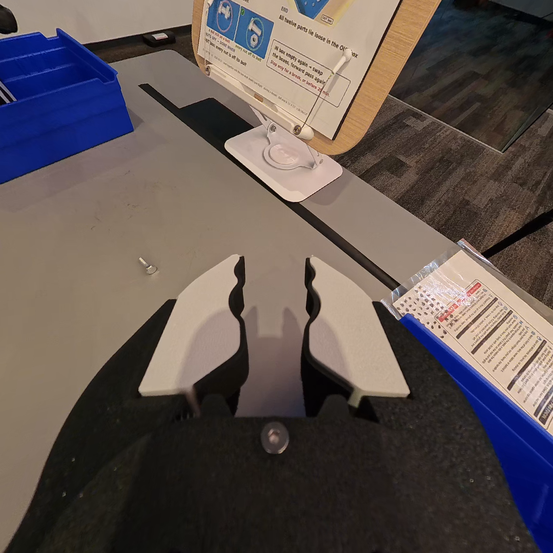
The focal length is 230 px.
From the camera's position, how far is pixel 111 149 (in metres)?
0.461

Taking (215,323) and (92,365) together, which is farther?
(92,365)

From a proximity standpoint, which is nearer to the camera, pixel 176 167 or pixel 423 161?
pixel 176 167

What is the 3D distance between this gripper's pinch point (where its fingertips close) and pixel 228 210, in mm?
307

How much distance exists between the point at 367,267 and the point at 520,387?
259 mm

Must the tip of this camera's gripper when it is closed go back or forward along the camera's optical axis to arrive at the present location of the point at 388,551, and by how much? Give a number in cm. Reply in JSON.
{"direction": "back", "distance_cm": 10.7}

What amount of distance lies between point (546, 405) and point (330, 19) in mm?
552

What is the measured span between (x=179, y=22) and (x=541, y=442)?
3.718m

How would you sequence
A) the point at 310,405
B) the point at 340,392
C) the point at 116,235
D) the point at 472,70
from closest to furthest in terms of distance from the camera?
the point at 340,392 → the point at 310,405 → the point at 116,235 → the point at 472,70

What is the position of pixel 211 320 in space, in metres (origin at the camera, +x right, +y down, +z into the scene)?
(-0.023, 0.016, 0.083)

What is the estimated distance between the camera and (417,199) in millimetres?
1555

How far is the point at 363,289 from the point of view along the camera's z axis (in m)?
0.370

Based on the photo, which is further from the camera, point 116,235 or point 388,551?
point 116,235

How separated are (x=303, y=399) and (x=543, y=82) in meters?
4.679

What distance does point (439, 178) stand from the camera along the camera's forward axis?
1689 millimetres

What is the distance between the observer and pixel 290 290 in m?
0.356

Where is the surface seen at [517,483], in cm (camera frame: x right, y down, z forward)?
(25.1, 21.6, 24.2)

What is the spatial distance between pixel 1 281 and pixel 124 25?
3.081 meters

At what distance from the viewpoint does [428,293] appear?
37.6 cm

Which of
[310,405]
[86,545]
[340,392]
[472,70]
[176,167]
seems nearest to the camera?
[86,545]

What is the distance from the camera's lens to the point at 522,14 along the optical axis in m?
3.785

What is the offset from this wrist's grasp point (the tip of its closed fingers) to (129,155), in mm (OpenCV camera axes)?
(-289, -229, 315)

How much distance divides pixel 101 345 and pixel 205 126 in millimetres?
488

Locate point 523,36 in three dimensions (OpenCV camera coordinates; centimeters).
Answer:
(374.8, -364.7, 352.5)

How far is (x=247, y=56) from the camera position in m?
0.330

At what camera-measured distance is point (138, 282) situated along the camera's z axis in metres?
0.338

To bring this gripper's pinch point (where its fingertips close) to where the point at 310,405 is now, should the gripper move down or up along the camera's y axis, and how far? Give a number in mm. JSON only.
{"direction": "down", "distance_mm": 168}
